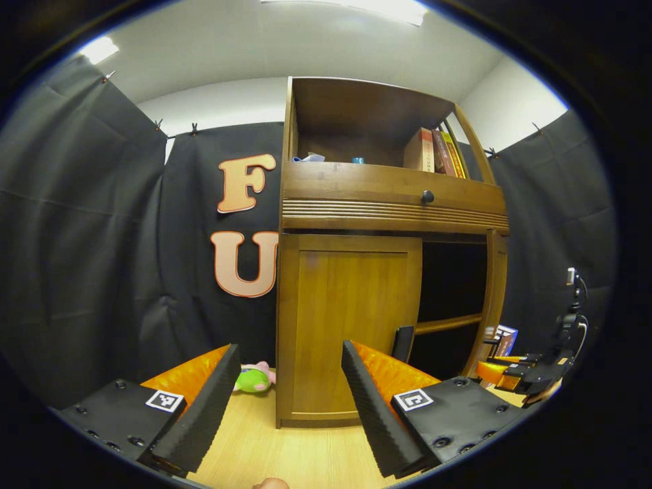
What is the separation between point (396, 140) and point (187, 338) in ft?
4.871

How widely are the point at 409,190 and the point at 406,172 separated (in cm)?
5.1

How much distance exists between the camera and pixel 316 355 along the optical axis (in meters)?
0.381

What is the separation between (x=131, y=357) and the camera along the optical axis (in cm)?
46.4

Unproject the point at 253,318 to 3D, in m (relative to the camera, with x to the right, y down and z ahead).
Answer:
(-0.323, 0.389, 0.907)

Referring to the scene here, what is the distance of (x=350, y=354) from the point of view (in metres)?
0.134

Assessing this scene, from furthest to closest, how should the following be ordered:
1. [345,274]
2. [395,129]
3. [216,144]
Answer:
1. [216,144]
2. [395,129]
3. [345,274]

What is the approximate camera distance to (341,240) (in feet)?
1.315

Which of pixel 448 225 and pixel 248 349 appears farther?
pixel 248 349

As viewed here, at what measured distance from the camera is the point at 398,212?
1.344 feet

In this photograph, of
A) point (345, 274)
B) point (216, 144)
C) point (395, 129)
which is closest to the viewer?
point (345, 274)

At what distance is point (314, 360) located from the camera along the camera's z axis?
1.247ft

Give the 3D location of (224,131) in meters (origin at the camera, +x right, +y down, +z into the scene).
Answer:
(-0.581, -0.794, 1.048)

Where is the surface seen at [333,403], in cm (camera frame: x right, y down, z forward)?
(4.0, 41.4, 37.8)

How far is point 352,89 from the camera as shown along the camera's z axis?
0.604 meters

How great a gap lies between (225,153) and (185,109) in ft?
2.621

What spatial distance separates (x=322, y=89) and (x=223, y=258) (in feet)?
3.003

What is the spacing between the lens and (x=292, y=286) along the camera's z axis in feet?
1.269

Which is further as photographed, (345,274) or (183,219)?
(183,219)

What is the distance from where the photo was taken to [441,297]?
0.618 meters

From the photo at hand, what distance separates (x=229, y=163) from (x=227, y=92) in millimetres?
919

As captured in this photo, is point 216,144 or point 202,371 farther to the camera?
point 216,144

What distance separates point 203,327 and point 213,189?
792 millimetres
